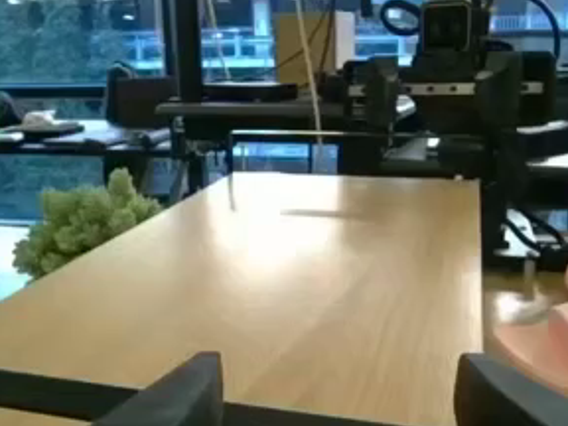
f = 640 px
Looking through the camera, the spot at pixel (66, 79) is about 11.6 ft away.
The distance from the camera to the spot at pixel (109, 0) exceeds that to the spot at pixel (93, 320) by 10.4 ft.
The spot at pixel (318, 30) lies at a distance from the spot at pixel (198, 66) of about 0.8 ft.
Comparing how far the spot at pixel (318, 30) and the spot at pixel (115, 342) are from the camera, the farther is the spot at pixel (318, 30).
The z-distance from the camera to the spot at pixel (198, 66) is 4.0 ft.
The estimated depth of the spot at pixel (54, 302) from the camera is 0.9 ft.
